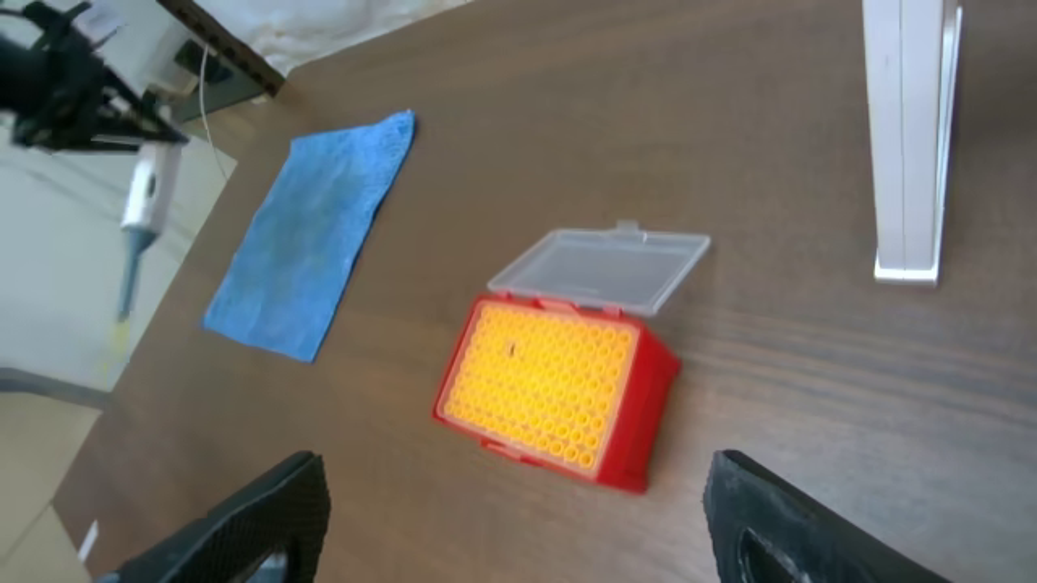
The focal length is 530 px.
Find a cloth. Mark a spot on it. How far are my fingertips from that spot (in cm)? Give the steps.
Where the fingertips would meet: at (517, 459), depth ≈ 9.9 cm
Cloth: at (279, 293), depth ≈ 62.7 cm
Ahead = object depth − fingertip depth = 62.7 − 9.9 = 52.8 cm
Right of the fingertips ≈ -28.0 cm
Down from the fingertips ≈ -3.3 cm
Straight-line distance = √(ahead² + right² + down²) = √(52.8² + (-28.0)² + (-3.3)²) = 59.9 cm
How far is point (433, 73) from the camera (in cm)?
63.3
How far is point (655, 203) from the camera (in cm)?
37.0
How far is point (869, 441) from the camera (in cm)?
24.5
